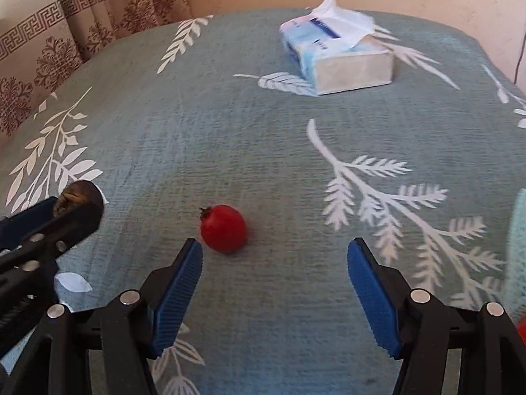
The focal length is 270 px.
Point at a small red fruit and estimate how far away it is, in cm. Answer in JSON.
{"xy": [224, 228], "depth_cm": 15.6}
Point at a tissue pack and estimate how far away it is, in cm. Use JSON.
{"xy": [334, 53], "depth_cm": 23.7}
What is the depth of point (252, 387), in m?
0.110
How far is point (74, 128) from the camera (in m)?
0.287
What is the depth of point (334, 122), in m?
0.235
